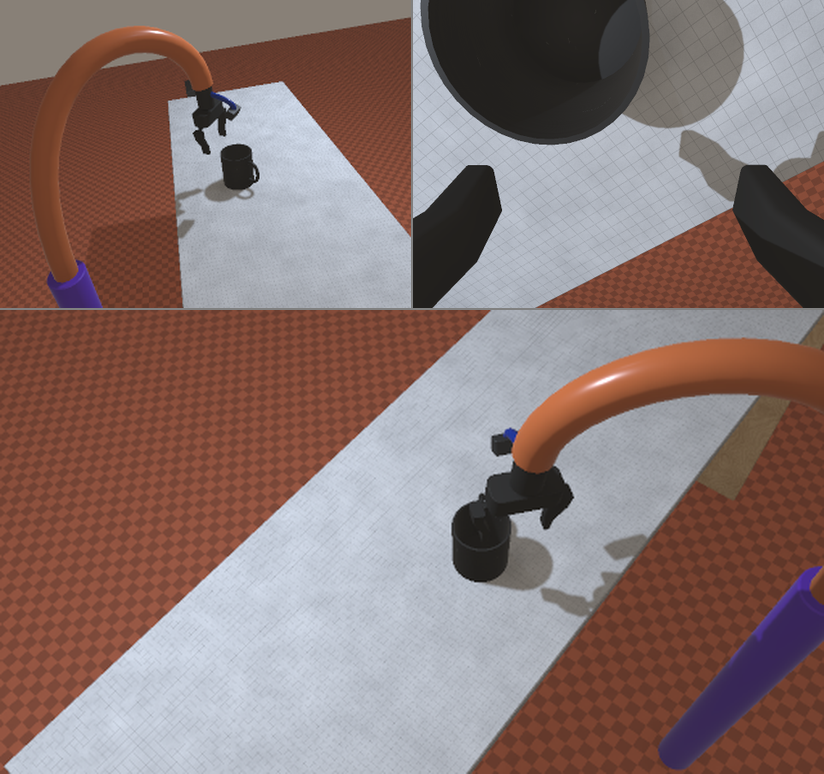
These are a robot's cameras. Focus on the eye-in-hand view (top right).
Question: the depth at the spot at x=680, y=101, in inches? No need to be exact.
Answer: 10

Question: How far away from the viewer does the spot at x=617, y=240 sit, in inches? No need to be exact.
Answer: 12

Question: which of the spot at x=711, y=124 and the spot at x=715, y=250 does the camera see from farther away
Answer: spot at x=715, y=250

